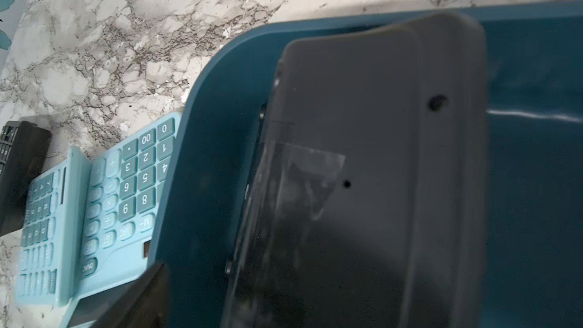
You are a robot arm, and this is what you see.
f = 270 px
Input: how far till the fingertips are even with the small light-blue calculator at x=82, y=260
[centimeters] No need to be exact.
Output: 9 cm.
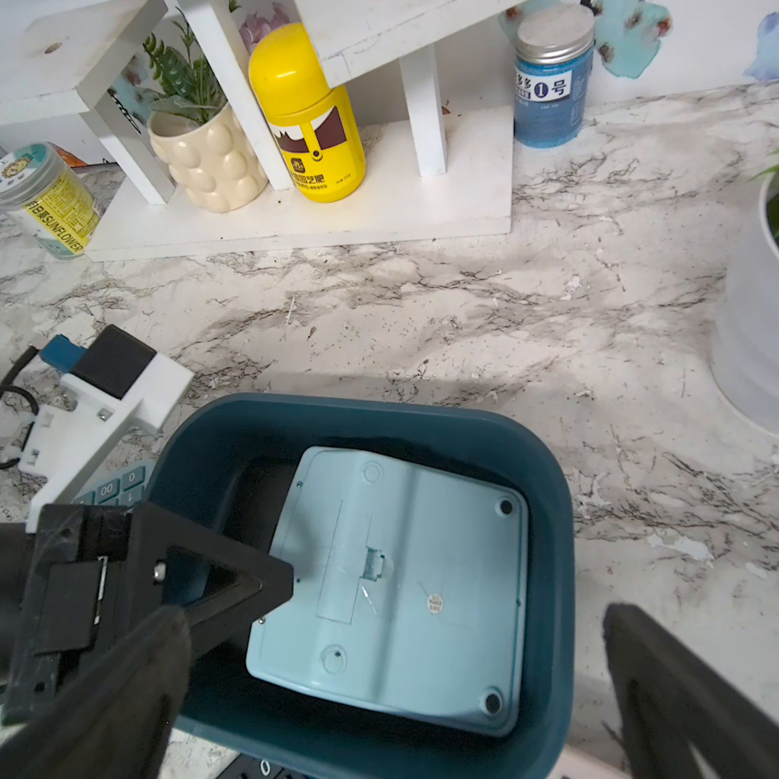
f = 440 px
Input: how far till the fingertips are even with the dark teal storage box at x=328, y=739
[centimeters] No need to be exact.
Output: 6 cm.
